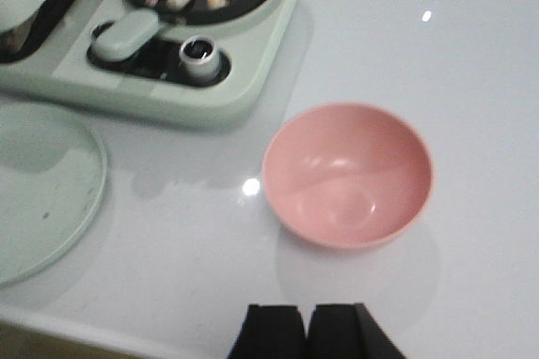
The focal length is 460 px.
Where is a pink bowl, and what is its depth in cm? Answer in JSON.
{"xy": [348, 169], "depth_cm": 42.2}
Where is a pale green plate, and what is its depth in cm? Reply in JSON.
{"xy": [53, 159], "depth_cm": 43.5}
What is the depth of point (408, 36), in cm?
51.9
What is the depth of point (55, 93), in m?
0.432
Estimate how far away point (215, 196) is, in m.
0.422
